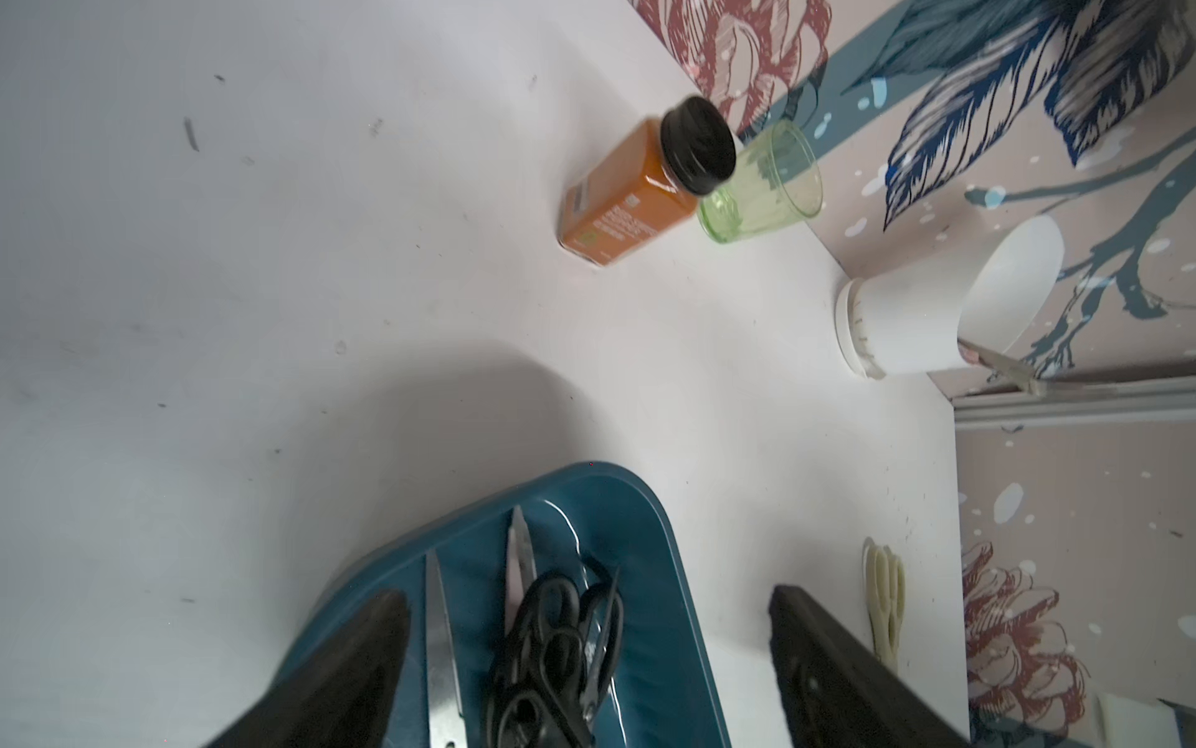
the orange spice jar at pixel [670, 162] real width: 5.2 centimeters
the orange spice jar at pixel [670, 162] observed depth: 20.5 centimeters
